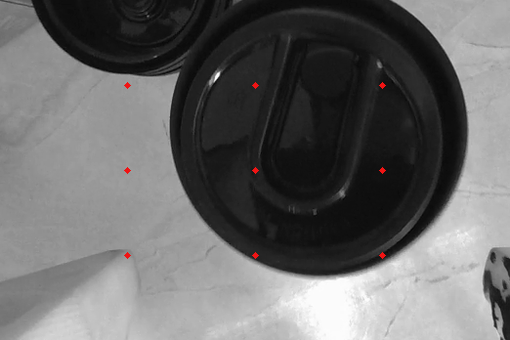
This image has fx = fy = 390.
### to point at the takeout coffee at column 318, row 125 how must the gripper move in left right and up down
The offset is 0.002m right and 0.028m up.

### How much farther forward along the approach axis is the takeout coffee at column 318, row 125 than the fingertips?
0.022m along the approach axis.

